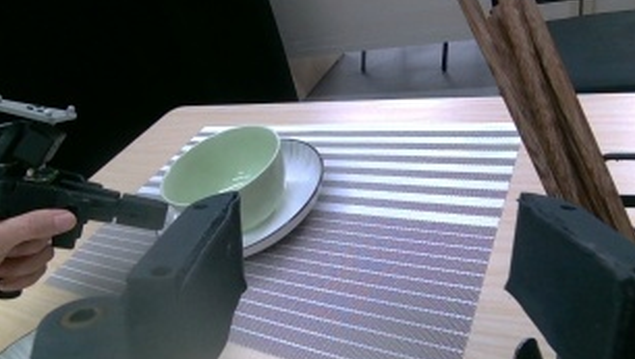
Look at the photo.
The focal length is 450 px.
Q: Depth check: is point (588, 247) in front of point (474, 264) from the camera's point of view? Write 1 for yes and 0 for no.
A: 1
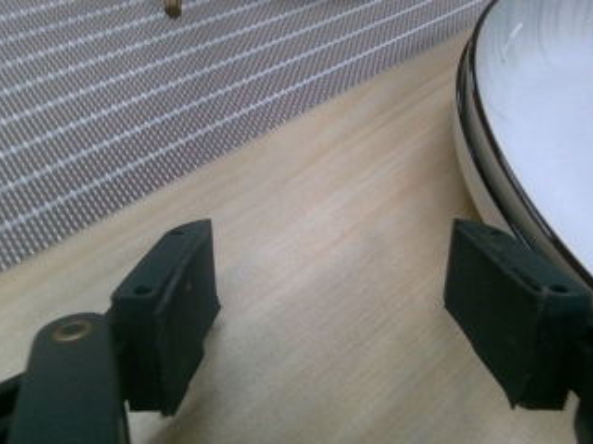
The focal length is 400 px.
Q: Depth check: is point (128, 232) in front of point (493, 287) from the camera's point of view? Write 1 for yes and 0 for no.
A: 0
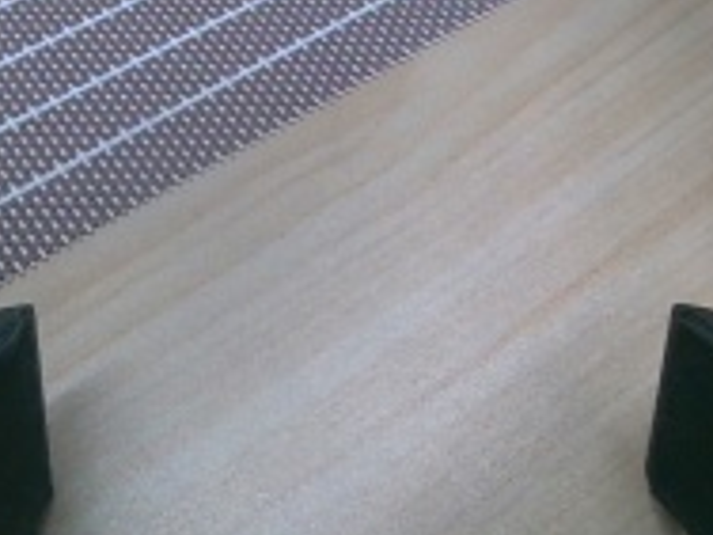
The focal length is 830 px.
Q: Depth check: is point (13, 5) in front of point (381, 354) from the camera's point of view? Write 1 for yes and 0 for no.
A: 0
